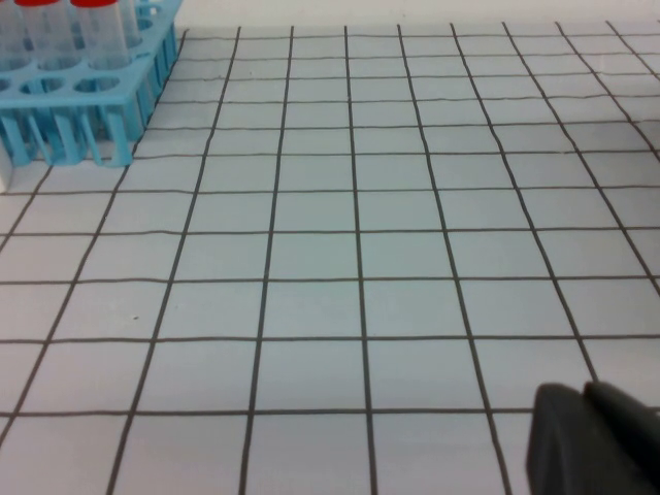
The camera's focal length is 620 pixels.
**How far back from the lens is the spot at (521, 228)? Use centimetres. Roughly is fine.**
The spot at (521, 228) sits about 35 cm away.

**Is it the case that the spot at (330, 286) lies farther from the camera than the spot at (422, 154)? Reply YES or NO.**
NO

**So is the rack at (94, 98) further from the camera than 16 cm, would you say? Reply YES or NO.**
YES

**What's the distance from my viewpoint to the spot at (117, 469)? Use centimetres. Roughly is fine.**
24 cm.

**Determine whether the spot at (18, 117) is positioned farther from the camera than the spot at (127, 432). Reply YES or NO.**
YES

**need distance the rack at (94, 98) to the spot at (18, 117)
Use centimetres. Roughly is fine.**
Roughly 5 cm in a straight line.

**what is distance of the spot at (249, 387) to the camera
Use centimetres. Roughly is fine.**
Approximately 27 cm.

